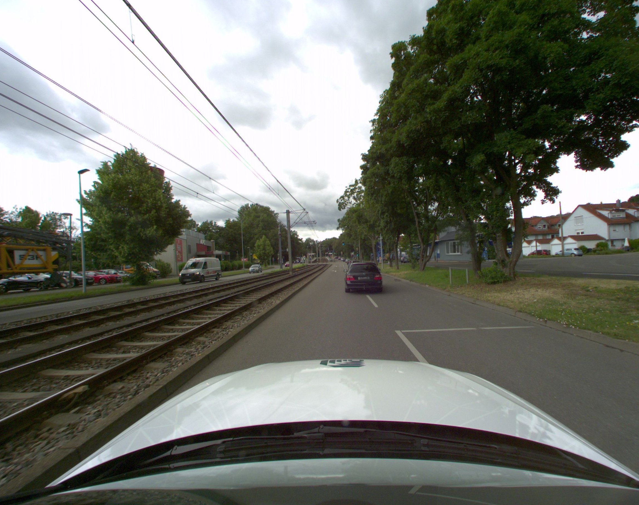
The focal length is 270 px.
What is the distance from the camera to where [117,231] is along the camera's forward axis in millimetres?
21941

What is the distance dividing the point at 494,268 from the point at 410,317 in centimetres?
623

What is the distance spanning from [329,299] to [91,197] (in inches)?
861

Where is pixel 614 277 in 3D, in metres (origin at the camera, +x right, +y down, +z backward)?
(10.83, 0.90, -9.02)

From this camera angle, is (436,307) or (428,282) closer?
(436,307)

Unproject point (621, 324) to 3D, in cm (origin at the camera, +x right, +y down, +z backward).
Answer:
(554, 130, -449)

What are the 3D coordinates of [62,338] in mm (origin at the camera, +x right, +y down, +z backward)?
(-5189, 1743, -5811)

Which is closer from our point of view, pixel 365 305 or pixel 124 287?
pixel 365 305

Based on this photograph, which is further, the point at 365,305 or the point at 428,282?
the point at 428,282

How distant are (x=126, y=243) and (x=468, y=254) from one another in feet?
81.0

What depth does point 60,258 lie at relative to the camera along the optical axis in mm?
13971

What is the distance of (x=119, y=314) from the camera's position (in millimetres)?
8322

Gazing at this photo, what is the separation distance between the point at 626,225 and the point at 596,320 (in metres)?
67.1

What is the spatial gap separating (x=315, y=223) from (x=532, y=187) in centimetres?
2255

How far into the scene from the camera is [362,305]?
354 inches

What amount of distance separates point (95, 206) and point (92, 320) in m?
18.9

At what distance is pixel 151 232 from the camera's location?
22.2 meters

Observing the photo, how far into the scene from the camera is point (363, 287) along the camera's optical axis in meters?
11.5

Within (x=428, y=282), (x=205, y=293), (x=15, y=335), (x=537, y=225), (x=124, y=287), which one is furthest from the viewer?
(x=537, y=225)

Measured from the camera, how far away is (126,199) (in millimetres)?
23288

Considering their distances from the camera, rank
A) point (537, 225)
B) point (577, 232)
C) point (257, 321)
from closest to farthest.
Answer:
point (257, 321)
point (577, 232)
point (537, 225)

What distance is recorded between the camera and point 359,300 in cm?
1012

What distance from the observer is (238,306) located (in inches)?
378
